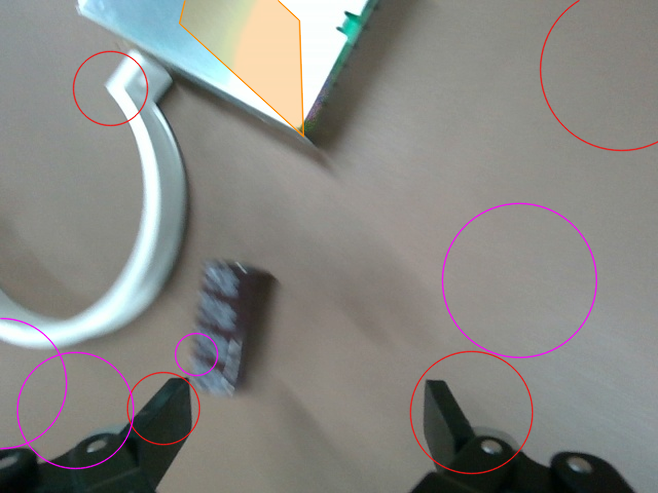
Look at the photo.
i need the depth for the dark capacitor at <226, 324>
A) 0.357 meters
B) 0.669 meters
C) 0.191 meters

C) 0.191 meters

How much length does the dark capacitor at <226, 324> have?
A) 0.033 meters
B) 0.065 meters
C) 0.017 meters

B) 0.065 meters

